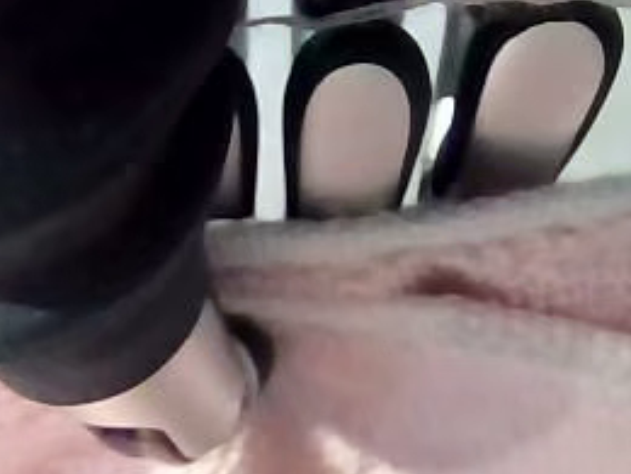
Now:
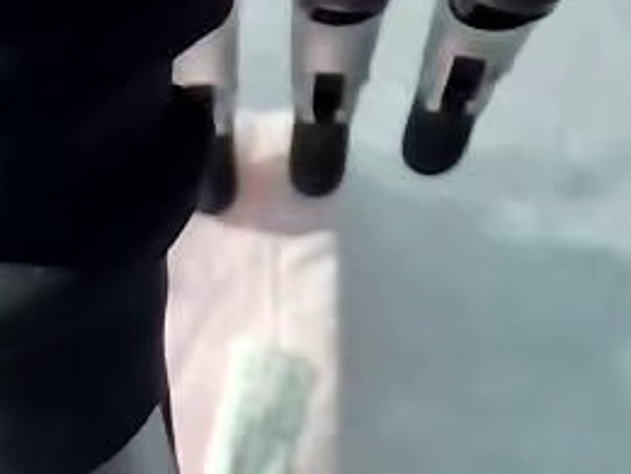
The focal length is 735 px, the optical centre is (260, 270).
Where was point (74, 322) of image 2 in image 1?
on the gripper
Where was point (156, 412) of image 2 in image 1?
on the gripper
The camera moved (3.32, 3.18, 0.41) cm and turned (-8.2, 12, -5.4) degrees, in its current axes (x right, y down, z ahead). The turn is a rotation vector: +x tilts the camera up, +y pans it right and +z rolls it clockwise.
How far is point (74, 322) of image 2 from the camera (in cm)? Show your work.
Match in image 1: it moves with the camera, so can't triangulate
Depth by eye ≈ 6.0 cm
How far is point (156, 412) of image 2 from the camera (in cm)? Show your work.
Match in image 1: it moves with the camera, so can't triangulate
Depth by eye ≈ 7.8 cm
